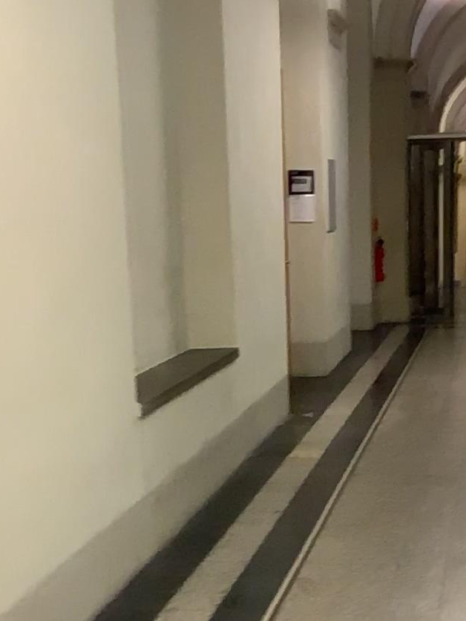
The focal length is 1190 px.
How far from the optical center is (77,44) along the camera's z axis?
14.7 ft

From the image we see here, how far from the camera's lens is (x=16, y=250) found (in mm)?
3815

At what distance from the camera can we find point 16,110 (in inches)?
151

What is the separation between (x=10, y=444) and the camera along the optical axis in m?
3.73
